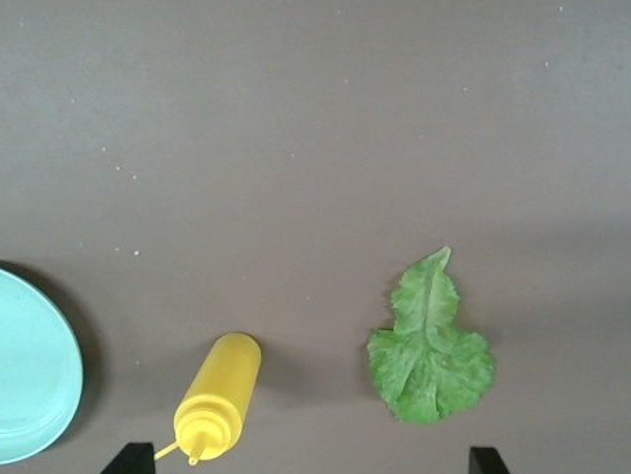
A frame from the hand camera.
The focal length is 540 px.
Please report the distance between the lens and point (468,183).
0.471 metres
Camera-to-leaf range? Write 'N/A' for anything that's not in the picture.
0.484 metres
